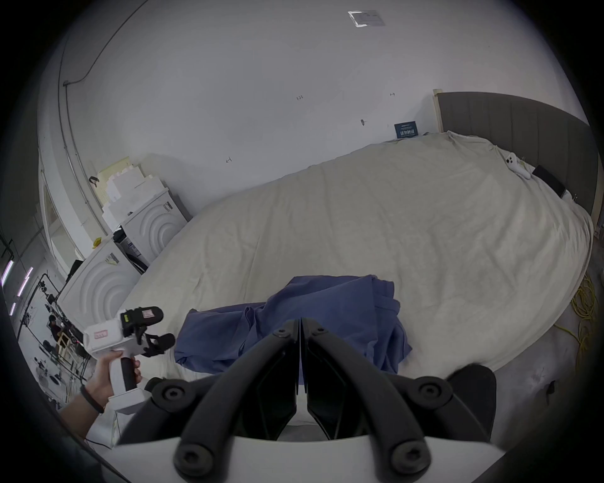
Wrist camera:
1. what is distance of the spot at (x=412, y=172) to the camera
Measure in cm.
I'd estimate 53.9 cm.
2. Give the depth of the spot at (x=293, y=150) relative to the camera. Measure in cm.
I'd estimate 113.3 cm.
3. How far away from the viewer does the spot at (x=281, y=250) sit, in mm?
Its depth is about 465 mm.
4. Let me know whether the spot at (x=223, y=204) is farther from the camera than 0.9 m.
Yes
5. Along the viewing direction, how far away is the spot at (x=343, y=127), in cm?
It's roughly 101.7 cm from the lens.
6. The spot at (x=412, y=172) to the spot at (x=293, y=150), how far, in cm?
84.3 cm
